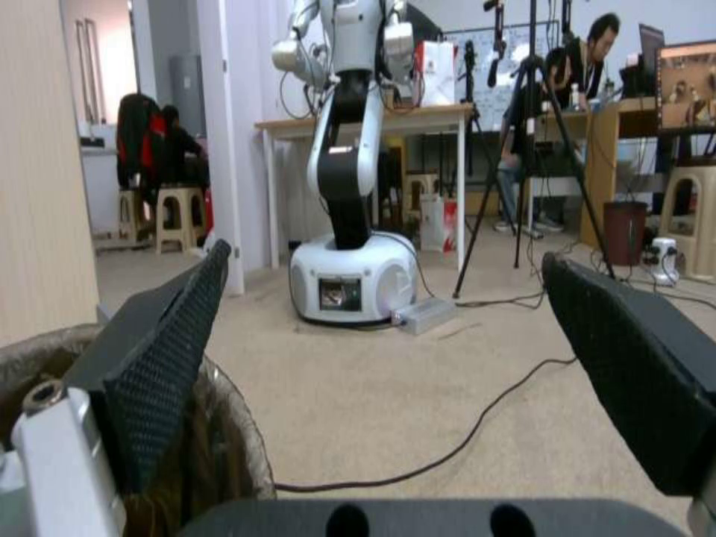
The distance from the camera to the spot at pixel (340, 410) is 90.0 cm.
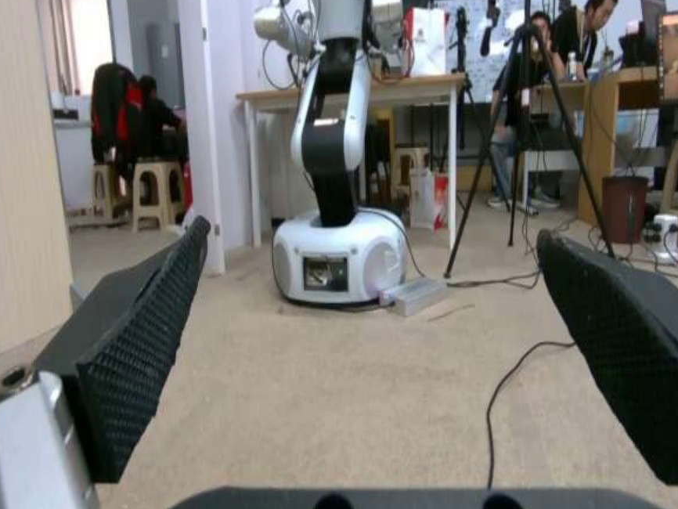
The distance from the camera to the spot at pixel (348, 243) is 126.2 cm.
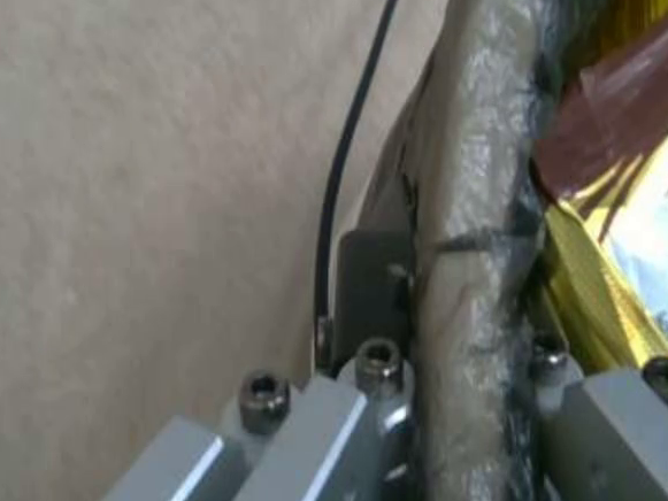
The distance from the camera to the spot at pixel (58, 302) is 32.9 cm.
